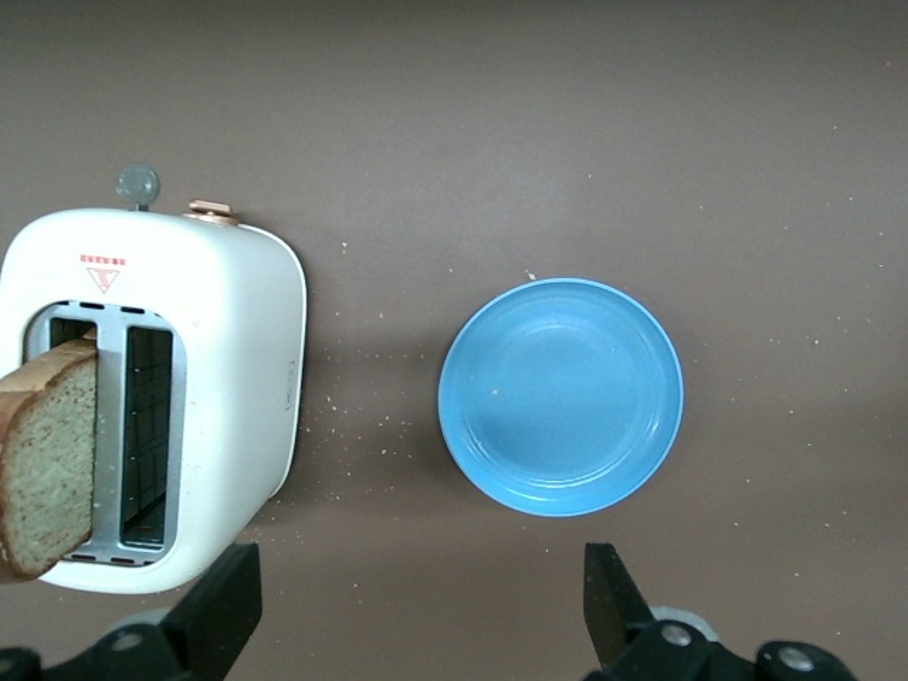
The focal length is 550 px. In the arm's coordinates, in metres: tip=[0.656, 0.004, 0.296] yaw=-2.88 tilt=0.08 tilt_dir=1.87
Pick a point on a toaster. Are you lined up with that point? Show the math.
Toaster: at (227, 355)
Spot straight below the gripper: (445, 366)
Gap right in the image ≈ -0.117 m
Gap up in the image ≈ 0.035 m
Image right, in the arm's axes = (cos(yaw), sin(yaw)) = (cos(-2.88), sin(-2.88)) = (-0.966, -0.259)
Image up, in the arm's axes = (-sin(yaw), cos(yaw)) = (0.259, -0.966)
Move = gap right × image right + gap up × image up = -0.117 × (-0.966, -0.259) + 0.035 × (0.259, -0.966) = (0.122, -0.004) m
New position = tip + move = (0.656, 0.004) + (0.122, -0.004) = (0.778, 0.000) m
Length of the move = √(0.122² + (-0.004)²) = 0.122 m
Lined up (within 0.02 m)? 0.122 ≥ 0.02, so no
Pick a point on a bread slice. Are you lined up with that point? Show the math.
Bread slice: at (50, 461)
Spot straight below the gripper: (445, 366)
Gap right in the image ≈ -0.191 m
Gap up in the image ≈ -0.009 m
Image right, in the arm's axes = (cos(yaw), sin(yaw)) = (cos(-2.88), sin(-2.88)) = (-0.966, -0.259)
Image up, in the arm's axes = (-sin(yaw), cos(yaw)) = (0.259, -0.966)
Move = gap right × image right + gap up × image up = -0.191 × (-0.966, -0.259) + (-0.009) × (0.259, -0.966) = (0.182, 0.058) m
New position = tip + move = (0.656, 0.004) + (0.182, 0.058) = (0.838, 0.062) m
Length of the move = √(0.182² + 0.058²) = 0.191 m
Lined up (within 0.02 m)? 0.191 ≥ 0.02, so no
